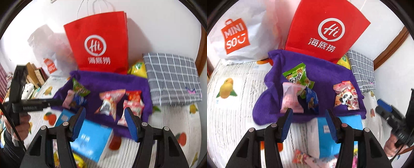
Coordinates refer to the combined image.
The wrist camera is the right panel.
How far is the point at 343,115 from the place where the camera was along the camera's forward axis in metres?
0.188

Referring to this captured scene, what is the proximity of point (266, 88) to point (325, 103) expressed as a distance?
0.172 m

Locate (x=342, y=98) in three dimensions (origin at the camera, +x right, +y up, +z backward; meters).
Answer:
(0.100, -0.027, -0.220)

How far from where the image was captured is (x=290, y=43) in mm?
213

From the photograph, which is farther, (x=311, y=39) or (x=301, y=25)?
(x=311, y=39)

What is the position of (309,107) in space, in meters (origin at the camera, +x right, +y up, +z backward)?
(0.002, -0.040, -0.180)

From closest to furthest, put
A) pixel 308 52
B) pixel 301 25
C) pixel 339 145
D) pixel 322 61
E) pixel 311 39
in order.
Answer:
pixel 339 145 → pixel 301 25 → pixel 311 39 → pixel 308 52 → pixel 322 61

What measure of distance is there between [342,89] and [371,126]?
292mm

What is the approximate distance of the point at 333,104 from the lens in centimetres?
24.3

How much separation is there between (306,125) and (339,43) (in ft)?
0.890

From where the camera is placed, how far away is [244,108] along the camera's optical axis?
13.9cm

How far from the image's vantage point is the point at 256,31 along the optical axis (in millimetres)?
115

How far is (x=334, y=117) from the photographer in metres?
0.089

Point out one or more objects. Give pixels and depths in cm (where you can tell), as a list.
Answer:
- dark blue sachet [312,102]: 18.6 cm
- purple fleece cloth [323,72]: 29.5 cm
- orange MINISO logo [240,36]
- green sachet [297,75]: 18.9 cm
- pale pink sachet [291,99]: 17.3 cm

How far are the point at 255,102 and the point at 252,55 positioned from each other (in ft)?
0.441

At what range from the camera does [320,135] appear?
12.7 centimetres

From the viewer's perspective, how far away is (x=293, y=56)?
0.244 metres

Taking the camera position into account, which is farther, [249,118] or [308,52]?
[308,52]
